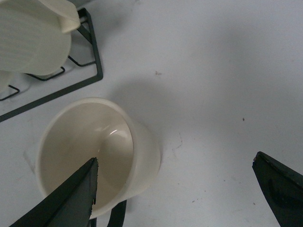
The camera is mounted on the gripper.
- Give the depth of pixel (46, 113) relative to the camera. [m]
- About 0.286 m.
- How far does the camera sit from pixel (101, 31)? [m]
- 0.297 m or so.
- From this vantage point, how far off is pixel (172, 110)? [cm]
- Depth: 22.9 cm.
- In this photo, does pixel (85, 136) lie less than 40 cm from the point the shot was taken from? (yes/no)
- Yes
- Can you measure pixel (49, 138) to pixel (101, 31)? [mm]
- Somewhere around 197 mm.
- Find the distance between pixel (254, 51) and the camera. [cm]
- Estimated at 22.0 cm.
